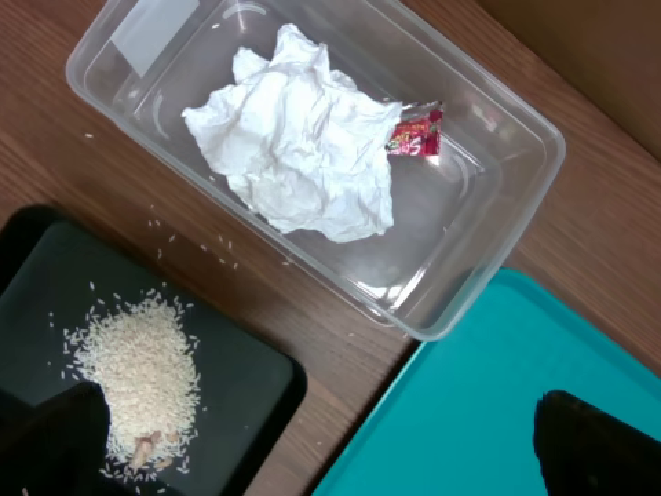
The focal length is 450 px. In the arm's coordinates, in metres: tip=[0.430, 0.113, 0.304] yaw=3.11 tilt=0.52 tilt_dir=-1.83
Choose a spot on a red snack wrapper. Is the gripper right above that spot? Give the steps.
Red snack wrapper: pixel (415, 139)
Spot straight below the gripper: (277, 302)
Offset right in the image ≈ 0.118 m
Offset up in the image ≈ 0.148 m
Image right, in the arm's axes = (cos(yaw), sin(yaw)) = (cos(3.11), sin(3.11)) = (-1.000, 0.032)
Image up, in the arm's axes = (-sin(yaw), cos(yaw)) = (-0.032, -1.000)
Move = offset right × image right + offset up × image up = 0.118 × (-1.000, 0.032) + 0.148 × (-0.032, -1.000) = (-0.123, -0.144) m
Goal = tip + move = (0.430, 0.113) + (-0.123, -0.144) = (0.307, -0.031) m
Length of the move = √((-0.123)² + (-0.144)²) = 0.189 m
Lined up (within 0.02 m)? 0.189 ≥ 0.02, so no
